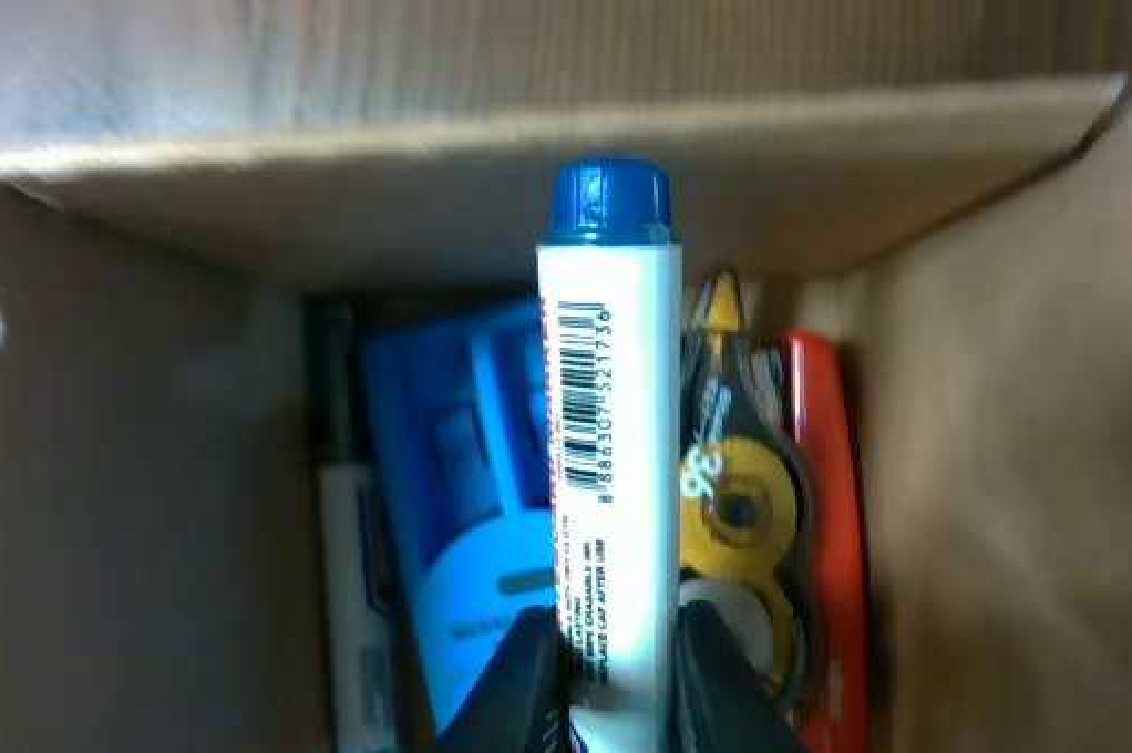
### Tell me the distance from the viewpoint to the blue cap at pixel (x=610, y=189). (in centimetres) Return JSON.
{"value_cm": 6.6}

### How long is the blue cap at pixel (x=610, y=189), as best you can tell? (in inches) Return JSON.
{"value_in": 0.4}

